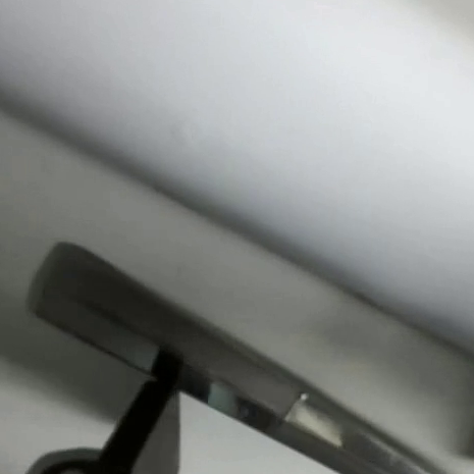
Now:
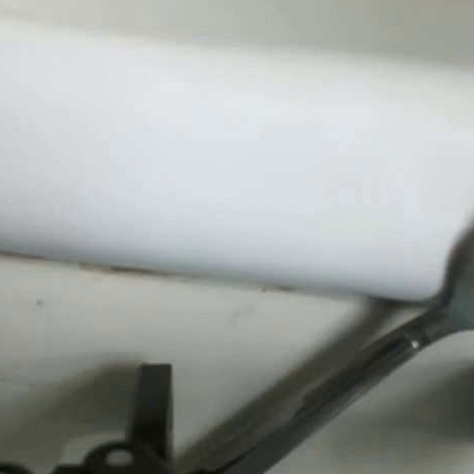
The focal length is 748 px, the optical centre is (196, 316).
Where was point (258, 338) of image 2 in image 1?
out of view
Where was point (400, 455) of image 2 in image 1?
out of view
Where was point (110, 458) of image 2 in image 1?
on the gripper
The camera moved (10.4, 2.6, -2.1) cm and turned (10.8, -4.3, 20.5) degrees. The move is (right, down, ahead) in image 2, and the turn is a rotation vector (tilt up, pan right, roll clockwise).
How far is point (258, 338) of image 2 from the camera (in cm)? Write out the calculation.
Same point in image 1: out of view, so can't triangulate
Estimated depth: about 16.3 cm
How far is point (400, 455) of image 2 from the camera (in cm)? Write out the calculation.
Same point in image 1: out of view, so can't triangulate
Estimated depth: about 17.4 cm
